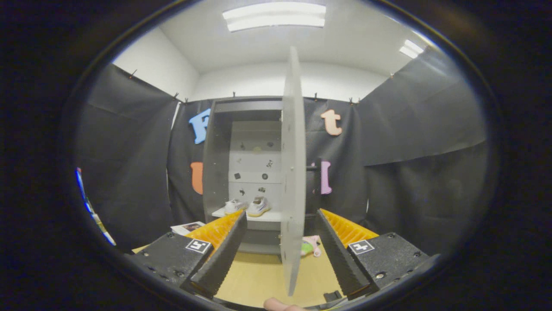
Tell me which of the pink-green toy located at (309, 247) and pixel (319, 90) sits nearer to the lens. Answer in JSON.
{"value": "pink-green toy located at (309, 247)"}
At what distance from the camera does the shoe cabinet located at (241, 172) appear? Answer in inches. No need to be exact. Answer in JSON.
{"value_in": 32}
how far is it the shoe cabinet located at (241, 172) to the pink-green toy located at (309, 247)
Answer in inches. No need to be exact. Answer in JSON.
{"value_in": 26}
How far away does pixel (320, 102) sit from the point where this was shot? Answer in inches. No need to be exact. Answer in JSON.
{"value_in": 47}
How far away does pixel (333, 76) sit from the point where this was shot? Answer in inches. No need to be exact. Answer in JSON.
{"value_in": 55}
Give the depth of pixel (194, 113) relative to the camera. Answer in inches. No need to be exact. Answer in JSON.
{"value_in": 42}
Check if pixel (351, 200) is closer to camera than pixel (267, 159). Answer in JSON.
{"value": false}
